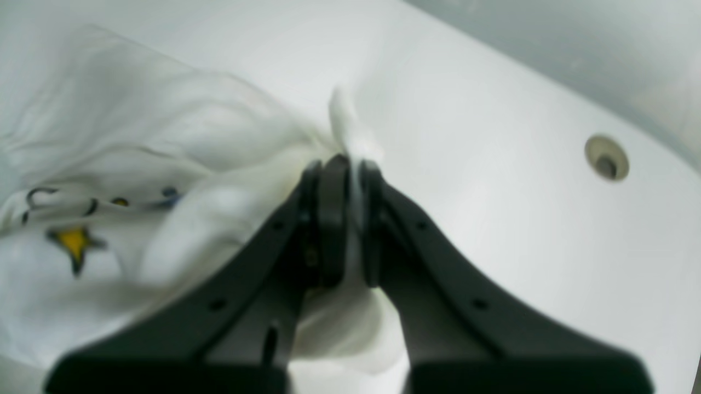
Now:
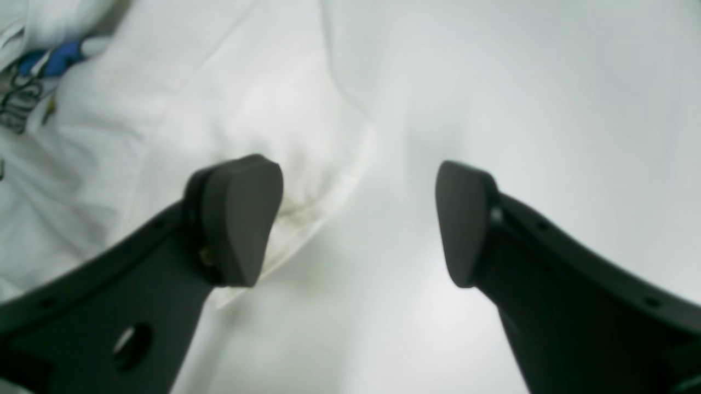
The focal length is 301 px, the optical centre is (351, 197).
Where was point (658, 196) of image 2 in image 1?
out of view
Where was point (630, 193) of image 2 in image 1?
out of view
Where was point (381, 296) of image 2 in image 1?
out of view
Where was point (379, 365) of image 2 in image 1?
out of view
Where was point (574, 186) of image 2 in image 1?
out of view
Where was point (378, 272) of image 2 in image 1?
out of view
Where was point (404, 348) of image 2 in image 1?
out of view
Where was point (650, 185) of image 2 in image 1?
out of view
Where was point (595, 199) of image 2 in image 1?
out of view
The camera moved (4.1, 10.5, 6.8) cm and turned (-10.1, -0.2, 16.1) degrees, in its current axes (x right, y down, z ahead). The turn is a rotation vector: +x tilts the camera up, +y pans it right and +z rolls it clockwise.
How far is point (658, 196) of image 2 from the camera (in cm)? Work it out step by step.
In image 1: out of view, so can't triangulate
Depth ≈ 23.7 cm
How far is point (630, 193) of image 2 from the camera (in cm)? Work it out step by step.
In image 1: out of view, so can't triangulate
Depth ≈ 23.4 cm
